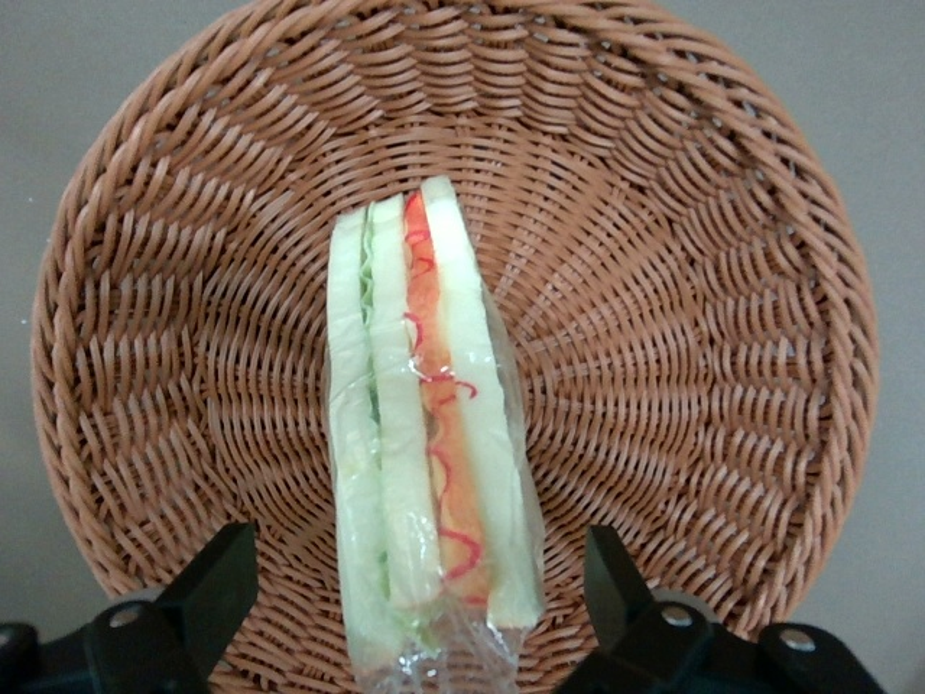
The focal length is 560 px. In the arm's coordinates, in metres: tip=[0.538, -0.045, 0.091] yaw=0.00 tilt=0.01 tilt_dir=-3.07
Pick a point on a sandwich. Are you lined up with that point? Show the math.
Sandwich: at (428, 434)
Where the gripper would land: (425, 534)
Gap right in the picture ~ 0.003 m
Gap up in the picture ~ 0.035 m
Picture right, in the arm's axes = (cos(yaw), sin(yaw)) = (cos(0.00), sin(0.00)) = (1.000, 0.000)
Picture up, in the arm's axes = (-sin(yaw), cos(yaw)) = (0.000, 1.000)
Move = gap right * picture right + gap up * picture up = 0.003 * (1.000, 0.000) + 0.035 * (0.000, 1.000) = (0.003, 0.035) m
Target = tip + move = (0.538, -0.045) + (0.003, 0.035) = (0.541, -0.010) m
Length of the move = sqrt(0.003**2 + 0.035**2) = 0.035 m
Lined up (within 0.02 m)? 0.035 >= 0.02, so no
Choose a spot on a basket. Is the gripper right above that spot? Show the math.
Basket: at (693, 289)
Where the gripper would land: (425, 534)
Gap right in the picture ~ 0.106 m
Gap up in the picture ~ 0.066 m
Picture right, in the arm's axes = (cos(yaw), sin(yaw)) = (cos(0.00), sin(0.00)) = (1.000, 0.000)
Picture up, in the arm's axes = (-sin(yaw), cos(yaw)) = (0.000, 1.000)
Move = gap right * picture right + gap up * picture up = 0.106 * (1.000, 0.000) + 0.066 * (0.000, 1.000) = (0.106, 0.066) m
Target = tip + move = (0.538, -0.045) + (0.106, 0.066) = (0.644, 0.021) m
Length of the move = sqrt(0.106**2 + 0.066**2) = 0.125 m
Lined up (within 0.02 m)? 0.125 >= 0.02, so no
